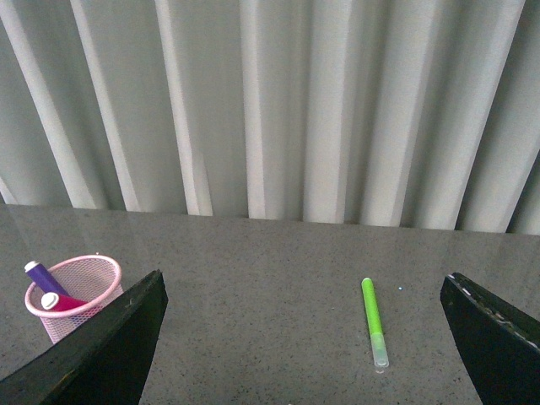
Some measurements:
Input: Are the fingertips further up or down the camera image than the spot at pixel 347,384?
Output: Up.
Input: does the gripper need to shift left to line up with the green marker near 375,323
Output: No.
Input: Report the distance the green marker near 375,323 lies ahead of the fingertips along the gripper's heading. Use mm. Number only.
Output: 206
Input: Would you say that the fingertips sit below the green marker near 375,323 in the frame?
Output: No.
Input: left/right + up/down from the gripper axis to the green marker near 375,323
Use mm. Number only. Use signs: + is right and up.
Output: [118, -257]
